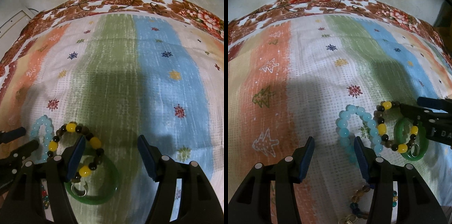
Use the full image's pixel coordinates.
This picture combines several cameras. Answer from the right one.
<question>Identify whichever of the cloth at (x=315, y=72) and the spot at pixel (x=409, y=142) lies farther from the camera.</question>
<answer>The cloth at (x=315, y=72).</answer>
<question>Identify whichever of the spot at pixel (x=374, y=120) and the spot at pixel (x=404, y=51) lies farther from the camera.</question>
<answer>The spot at pixel (x=404, y=51).</answer>
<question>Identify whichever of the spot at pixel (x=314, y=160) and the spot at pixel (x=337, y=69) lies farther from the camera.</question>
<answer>The spot at pixel (x=337, y=69).</answer>
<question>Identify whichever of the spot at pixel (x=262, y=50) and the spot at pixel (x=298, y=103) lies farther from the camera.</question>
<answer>The spot at pixel (x=262, y=50).</answer>
